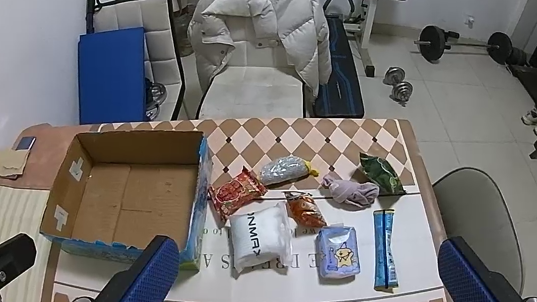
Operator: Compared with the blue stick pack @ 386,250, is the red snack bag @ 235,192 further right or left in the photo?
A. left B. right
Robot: A. left
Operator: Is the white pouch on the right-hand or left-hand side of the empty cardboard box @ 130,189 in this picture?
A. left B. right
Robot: B. right
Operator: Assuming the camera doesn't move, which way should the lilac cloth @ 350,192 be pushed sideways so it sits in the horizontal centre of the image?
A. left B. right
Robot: A. left
